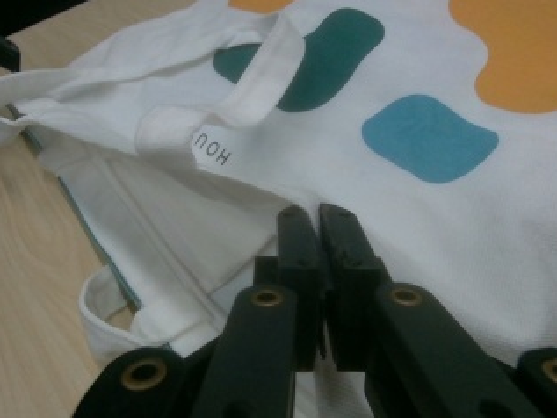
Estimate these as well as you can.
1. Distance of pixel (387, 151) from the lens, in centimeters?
20.1 centimetres
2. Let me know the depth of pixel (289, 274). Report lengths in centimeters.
7.9 centimetres
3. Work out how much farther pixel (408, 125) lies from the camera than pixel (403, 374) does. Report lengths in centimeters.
15.0 centimetres
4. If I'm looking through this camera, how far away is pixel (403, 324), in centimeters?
6.4 centimetres
